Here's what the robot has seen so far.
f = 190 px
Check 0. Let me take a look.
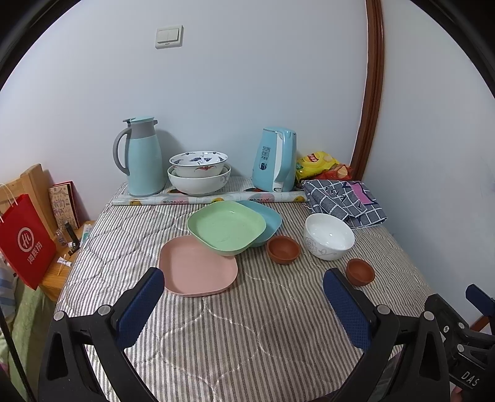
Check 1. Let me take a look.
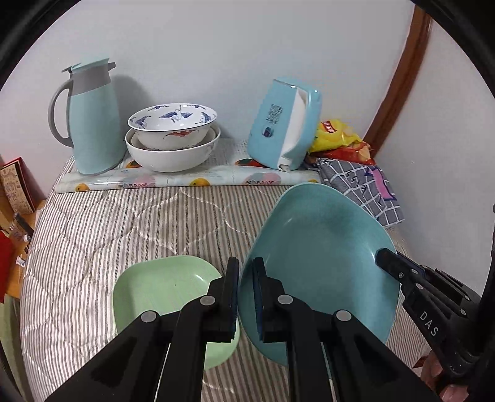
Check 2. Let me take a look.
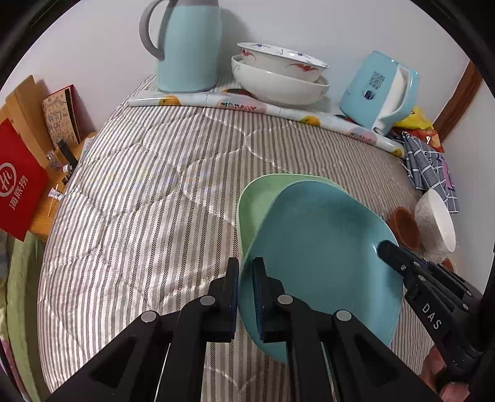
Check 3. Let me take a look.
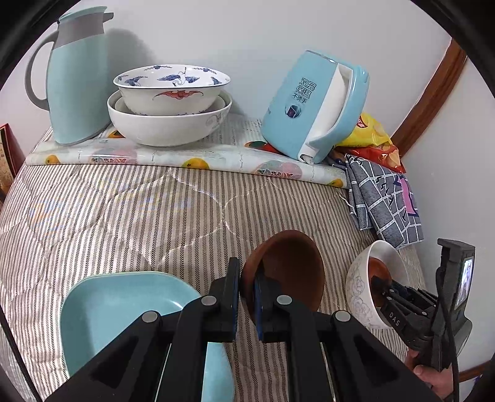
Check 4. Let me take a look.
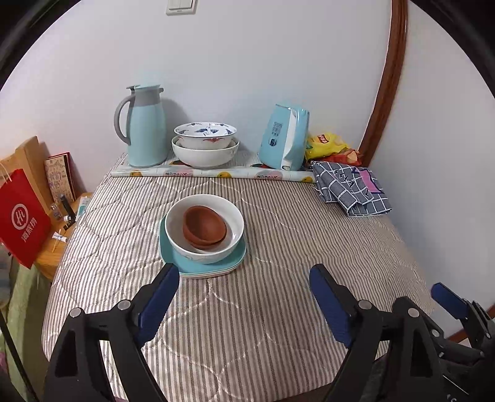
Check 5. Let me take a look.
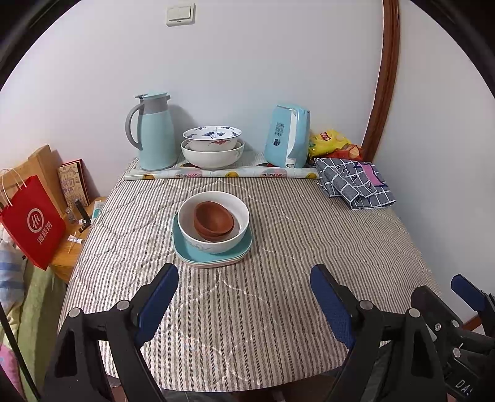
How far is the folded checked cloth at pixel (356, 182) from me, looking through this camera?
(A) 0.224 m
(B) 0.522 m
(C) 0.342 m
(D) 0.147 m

(B) 0.522 m

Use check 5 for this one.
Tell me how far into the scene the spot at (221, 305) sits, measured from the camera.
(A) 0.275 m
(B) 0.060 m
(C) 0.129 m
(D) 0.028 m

(A) 0.275 m

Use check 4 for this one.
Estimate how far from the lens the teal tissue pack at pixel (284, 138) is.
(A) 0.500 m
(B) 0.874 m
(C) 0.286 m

(A) 0.500 m

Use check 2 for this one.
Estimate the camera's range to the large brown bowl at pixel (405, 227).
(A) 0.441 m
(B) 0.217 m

(B) 0.217 m

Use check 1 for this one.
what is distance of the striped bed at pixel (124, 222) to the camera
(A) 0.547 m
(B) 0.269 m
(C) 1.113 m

(B) 0.269 m

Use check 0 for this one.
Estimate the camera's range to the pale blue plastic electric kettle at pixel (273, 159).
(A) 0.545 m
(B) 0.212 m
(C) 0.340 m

(A) 0.545 m

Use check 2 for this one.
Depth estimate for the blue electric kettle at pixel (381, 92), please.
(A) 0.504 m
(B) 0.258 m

(B) 0.258 m

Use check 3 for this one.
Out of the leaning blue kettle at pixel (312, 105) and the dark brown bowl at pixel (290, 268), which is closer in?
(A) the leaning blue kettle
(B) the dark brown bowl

(B) the dark brown bowl

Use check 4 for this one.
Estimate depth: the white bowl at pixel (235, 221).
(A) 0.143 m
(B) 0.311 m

(B) 0.311 m

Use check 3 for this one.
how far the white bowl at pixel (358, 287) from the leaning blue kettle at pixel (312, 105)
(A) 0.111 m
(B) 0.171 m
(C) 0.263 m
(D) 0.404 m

(C) 0.263 m

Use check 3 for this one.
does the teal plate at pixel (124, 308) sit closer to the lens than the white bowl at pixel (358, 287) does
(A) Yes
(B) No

(A) Yes

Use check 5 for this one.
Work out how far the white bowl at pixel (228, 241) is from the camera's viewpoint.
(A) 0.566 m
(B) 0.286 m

(B) 0.286 m

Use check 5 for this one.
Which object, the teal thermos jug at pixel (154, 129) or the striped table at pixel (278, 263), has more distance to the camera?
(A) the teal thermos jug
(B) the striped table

(A) the teal thermos jug

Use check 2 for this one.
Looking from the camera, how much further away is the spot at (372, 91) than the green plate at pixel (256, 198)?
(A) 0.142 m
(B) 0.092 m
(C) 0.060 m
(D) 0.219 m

(B) 0.092 m

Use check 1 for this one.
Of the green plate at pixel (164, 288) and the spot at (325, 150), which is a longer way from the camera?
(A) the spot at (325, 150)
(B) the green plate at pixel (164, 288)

(A) the spot at (325, 150)

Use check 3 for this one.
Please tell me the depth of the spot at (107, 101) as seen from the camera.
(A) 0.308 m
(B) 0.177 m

(B) 0.177 m

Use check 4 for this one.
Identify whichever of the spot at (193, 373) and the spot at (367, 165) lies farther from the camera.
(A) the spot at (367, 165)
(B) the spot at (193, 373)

(A) the spot at (367, 165)

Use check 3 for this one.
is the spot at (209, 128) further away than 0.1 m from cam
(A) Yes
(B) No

(A) Yes

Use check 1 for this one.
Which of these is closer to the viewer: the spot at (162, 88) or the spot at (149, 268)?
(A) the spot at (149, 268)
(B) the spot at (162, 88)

(A) the spot at (149, 268)

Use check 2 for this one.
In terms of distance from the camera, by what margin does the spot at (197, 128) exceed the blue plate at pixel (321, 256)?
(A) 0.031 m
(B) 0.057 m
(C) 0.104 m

(C) 0.104 m

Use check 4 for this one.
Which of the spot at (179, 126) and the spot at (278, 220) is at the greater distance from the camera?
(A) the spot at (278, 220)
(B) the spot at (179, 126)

(B) the spot at (179, 126)

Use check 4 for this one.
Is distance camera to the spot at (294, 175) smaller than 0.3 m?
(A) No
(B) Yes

(A) No

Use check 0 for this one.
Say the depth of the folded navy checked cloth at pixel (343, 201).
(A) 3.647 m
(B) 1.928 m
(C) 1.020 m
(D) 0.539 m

(D) 0.539 m

